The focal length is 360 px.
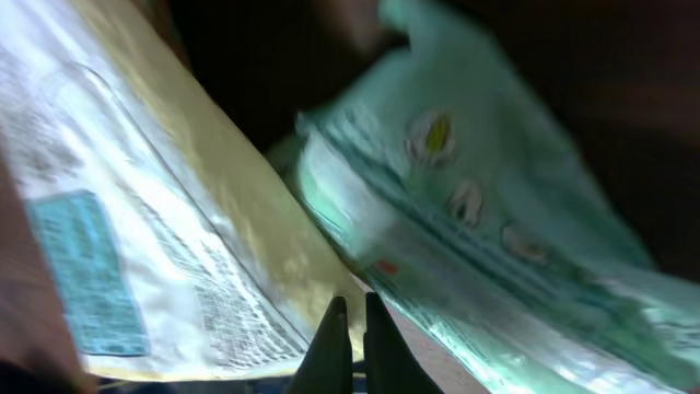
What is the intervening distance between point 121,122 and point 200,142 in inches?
0.95

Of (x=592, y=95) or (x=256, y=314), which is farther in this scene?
(x=256, y=314)

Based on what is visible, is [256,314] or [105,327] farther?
[105,327]

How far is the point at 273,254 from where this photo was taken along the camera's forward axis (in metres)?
0.093

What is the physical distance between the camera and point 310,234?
0.307 ft

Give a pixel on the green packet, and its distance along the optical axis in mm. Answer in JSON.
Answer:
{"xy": [470, 219], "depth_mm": 82}

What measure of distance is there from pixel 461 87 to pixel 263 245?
6.2 centimetres

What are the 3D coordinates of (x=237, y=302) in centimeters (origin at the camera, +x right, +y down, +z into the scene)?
(-3.1, 3.0, 10.0)

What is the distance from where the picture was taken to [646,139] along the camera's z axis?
7.9cm

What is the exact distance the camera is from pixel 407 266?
0.088 m

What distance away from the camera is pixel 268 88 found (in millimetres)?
106

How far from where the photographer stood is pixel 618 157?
3.23 inches

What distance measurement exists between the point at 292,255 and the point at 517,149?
0.060 meters

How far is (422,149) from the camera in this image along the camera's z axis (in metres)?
0.079

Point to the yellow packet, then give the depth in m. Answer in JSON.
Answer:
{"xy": [132, 219], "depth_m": 0.104}

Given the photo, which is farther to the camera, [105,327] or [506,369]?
[105,327]

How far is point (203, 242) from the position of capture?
0.318ft

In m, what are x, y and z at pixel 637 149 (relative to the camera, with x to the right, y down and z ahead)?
(0.066, -0.011, 0.080)

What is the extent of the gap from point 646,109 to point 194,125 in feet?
0.344
